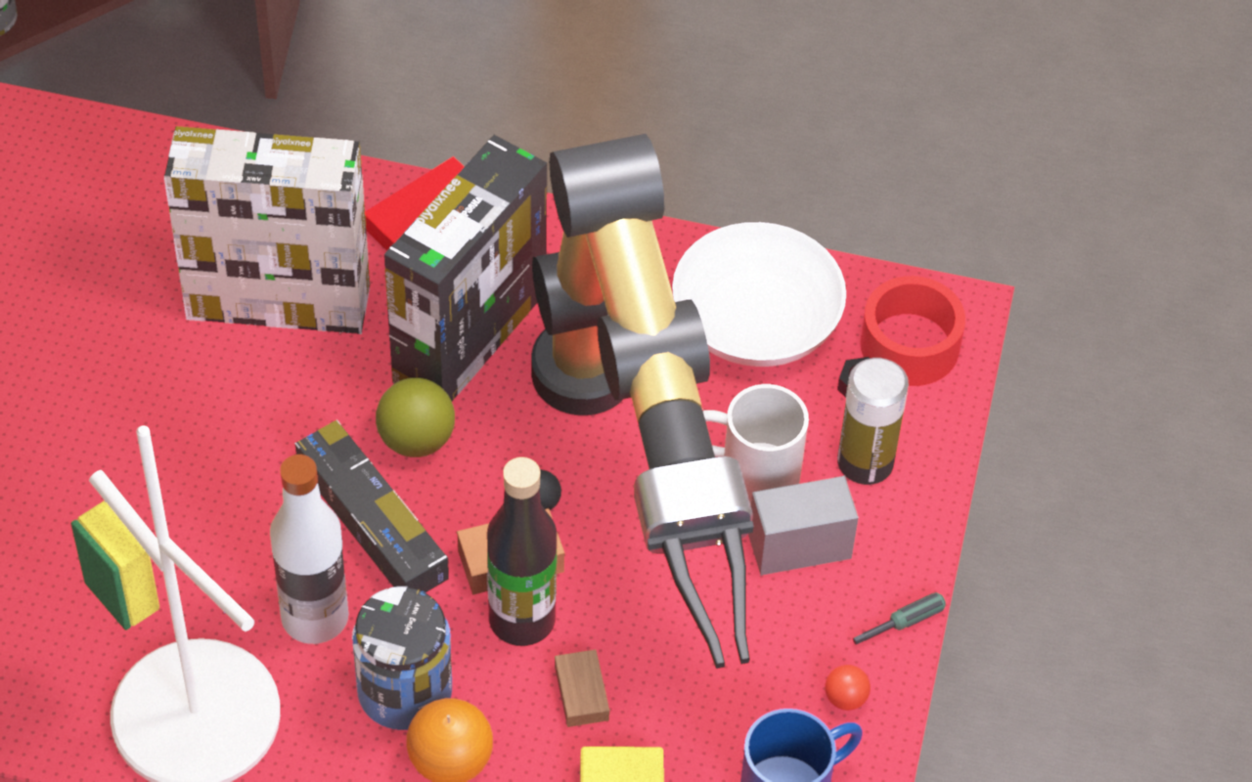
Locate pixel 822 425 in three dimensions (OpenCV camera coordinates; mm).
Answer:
(183, 32, 2752)

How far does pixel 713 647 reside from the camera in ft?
7.732

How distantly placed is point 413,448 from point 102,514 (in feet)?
1.209

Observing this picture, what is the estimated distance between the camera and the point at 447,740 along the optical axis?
8.114 ft

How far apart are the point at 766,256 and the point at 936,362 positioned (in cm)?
20.5

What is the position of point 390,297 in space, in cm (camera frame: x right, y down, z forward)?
(-21.2, -8.4, 265.5)

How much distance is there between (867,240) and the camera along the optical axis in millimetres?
3669

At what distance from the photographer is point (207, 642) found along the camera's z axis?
101.64 inches

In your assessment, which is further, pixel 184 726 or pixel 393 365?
pixel 393 365

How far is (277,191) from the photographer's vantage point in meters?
2.633

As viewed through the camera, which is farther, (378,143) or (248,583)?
(378,143)

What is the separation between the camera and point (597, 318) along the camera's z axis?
2.645m

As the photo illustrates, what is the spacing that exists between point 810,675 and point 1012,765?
0.720 meters

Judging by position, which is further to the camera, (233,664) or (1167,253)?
(1167,253)

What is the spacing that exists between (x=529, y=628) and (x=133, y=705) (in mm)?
349

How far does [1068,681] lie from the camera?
3308 mm

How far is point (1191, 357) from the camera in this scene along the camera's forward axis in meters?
3.578
